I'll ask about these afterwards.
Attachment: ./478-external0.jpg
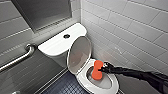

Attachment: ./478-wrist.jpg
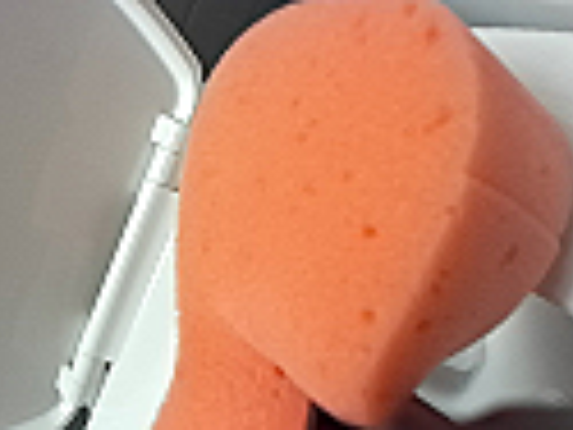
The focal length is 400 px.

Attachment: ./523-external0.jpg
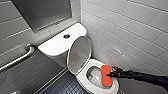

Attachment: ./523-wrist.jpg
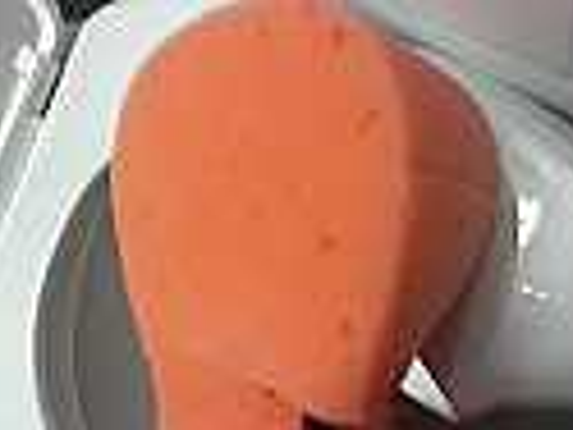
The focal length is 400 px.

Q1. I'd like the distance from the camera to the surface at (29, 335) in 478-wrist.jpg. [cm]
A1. 25.6 centimeters

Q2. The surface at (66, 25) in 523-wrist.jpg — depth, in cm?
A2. 28.3 centimeters

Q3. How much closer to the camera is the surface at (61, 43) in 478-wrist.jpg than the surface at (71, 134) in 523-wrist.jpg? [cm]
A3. 6.2 centimeters

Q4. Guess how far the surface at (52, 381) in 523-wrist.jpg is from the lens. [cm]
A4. 28.0 centimeters

